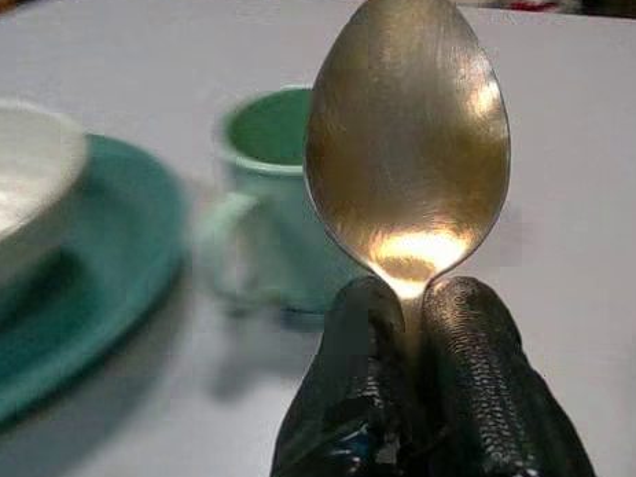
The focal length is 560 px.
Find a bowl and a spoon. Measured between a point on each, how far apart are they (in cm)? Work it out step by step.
Bowl: at (6, 157), depth ≈ 28.2 cm
Spoon: at (405, 153), depth ≈ 11.5 cm
Difference across the image ≈ 19.2 cm
Depth difference = 28.2 - 11.5 = 16.7 cm
Total distance = √(difference across the image² + depth difference²) = √(19.2² + 16.7²) = 25.4 cm
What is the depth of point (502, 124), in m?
0.118
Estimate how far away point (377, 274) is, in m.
0.113
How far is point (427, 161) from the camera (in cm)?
11.5
